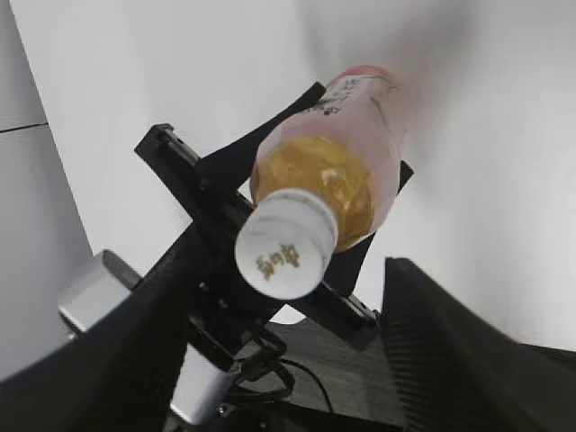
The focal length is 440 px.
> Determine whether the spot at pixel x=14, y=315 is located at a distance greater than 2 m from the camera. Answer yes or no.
No.
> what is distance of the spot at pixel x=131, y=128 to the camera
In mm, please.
Around 553 mm.
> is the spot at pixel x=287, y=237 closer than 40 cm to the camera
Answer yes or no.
Yes.
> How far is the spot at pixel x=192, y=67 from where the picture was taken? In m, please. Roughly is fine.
Its depth is about 0.46 m.
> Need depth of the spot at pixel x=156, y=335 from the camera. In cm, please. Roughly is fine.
I'd say 9 cm.
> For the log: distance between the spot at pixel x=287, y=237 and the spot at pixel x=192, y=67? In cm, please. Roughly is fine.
Just about 35 cm.
